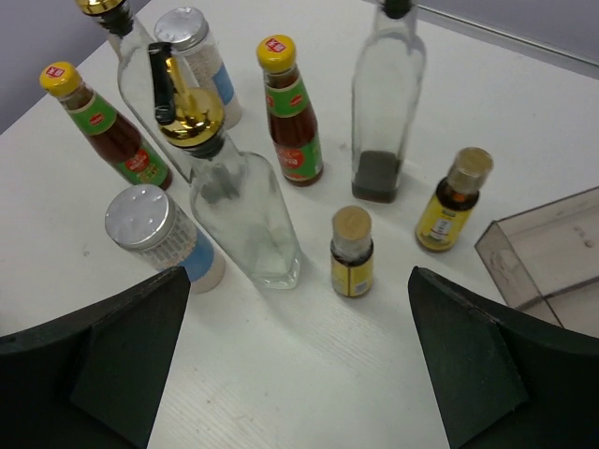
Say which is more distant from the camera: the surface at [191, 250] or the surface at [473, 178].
The surface at [191, 250]
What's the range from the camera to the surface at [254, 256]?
31.5 centimeters
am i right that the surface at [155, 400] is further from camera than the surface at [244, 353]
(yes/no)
No
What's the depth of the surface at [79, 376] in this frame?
7.9 centimeters
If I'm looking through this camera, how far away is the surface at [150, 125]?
34.3 centimeters
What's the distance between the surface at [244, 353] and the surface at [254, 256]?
12.9 centimeters
